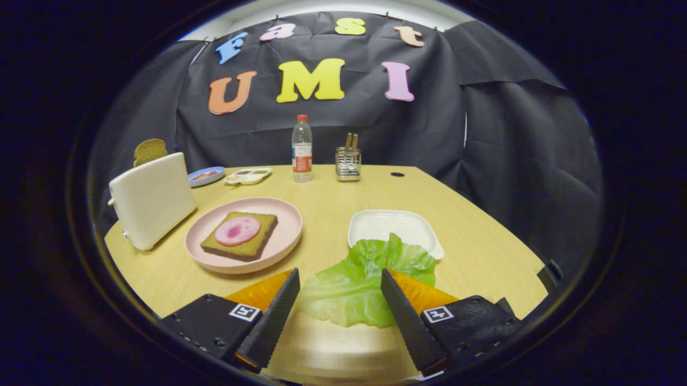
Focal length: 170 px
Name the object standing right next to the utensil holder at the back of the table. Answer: A plastic bottle with a red cap
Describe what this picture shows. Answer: A fisheye view of a gripper over a wooden table with food, plates, a white toaster and a bottle, in front of a dark cloth with colourful letters.
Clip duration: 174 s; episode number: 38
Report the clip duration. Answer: 174 s
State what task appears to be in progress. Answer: The gripper seems to be helping to assemble a sandwich.
I'd like the distance from the camera to the round pink ham slice seen at (236, 230). [centimetres] Format: JSON Answer: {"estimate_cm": 22.5}
Does the gap between the lens and the green lettuce leaf seen at (353, 284) exceed 11 centimetres? Format: JSON Answer: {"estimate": true}
